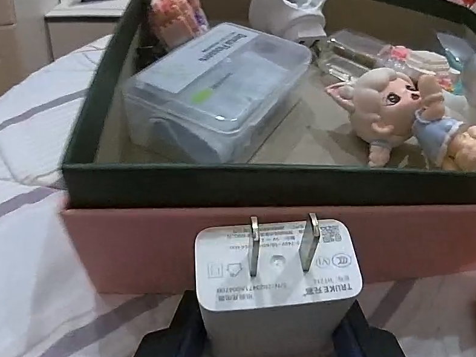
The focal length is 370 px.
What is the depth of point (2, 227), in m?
0.124
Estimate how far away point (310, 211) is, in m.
0.097
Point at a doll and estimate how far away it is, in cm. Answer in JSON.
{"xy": [407, 115], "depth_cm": 15.9}
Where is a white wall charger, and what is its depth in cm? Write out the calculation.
Location: (277, 291)
Edge pixels: (197, 294), (361, 276)
Size in the image = sqrt((361 - 197)^2 + (294 - 276)^2) = 165 px
True size: about 3.9 cm
Depth = focal length * true size / size in the image = 370 * 3.9 / 165 = 8.7 cm
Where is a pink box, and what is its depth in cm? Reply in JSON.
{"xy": [455, 236], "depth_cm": 11.9}
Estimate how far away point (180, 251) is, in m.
0.103
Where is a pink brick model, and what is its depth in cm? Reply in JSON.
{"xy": [174, 9], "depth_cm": 17.5}
